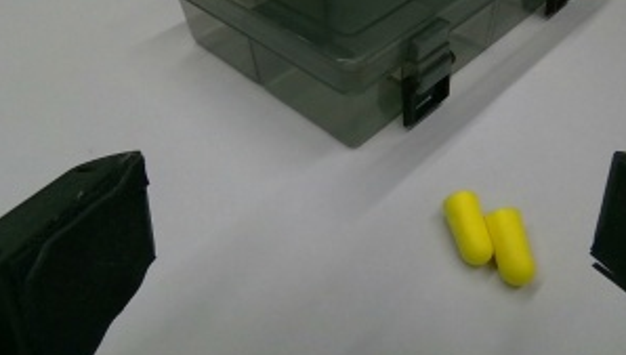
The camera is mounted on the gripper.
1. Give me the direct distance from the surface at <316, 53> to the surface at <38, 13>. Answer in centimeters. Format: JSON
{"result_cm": 22.7}
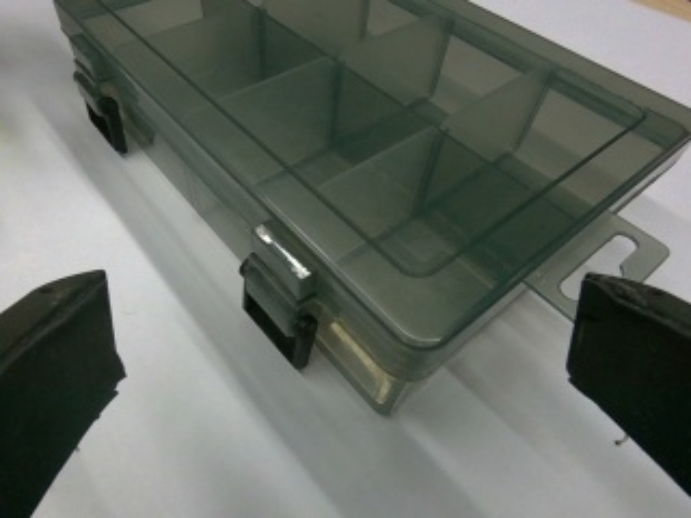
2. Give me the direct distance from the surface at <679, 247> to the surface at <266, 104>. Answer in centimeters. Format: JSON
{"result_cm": 16.0}
